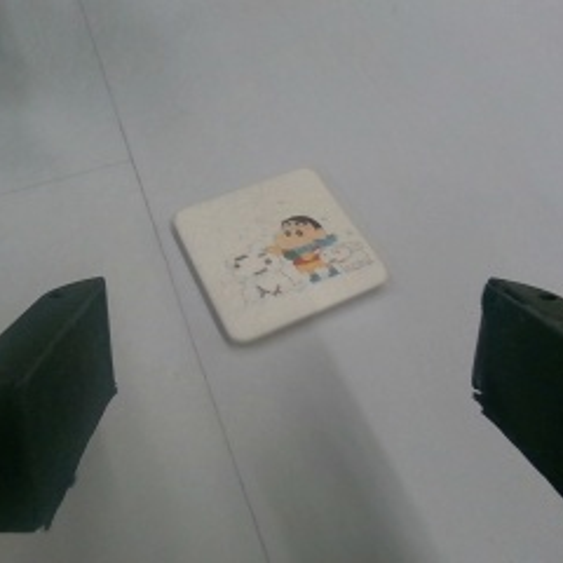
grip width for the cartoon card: 5.6 cm.
